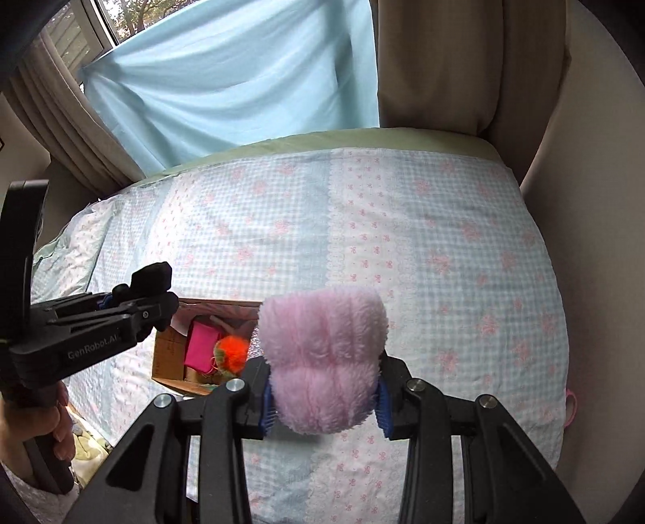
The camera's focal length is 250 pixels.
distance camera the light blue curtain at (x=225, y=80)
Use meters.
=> 0.667 m.
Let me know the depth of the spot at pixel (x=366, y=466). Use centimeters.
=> 32.8 cm.
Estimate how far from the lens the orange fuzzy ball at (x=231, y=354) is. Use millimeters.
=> 401 mm.
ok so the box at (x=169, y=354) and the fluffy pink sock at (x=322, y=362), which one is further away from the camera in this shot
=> The box.
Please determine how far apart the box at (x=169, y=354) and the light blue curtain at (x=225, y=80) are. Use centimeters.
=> 93.6 cm.
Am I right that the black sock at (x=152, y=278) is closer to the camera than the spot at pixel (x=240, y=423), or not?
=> No.
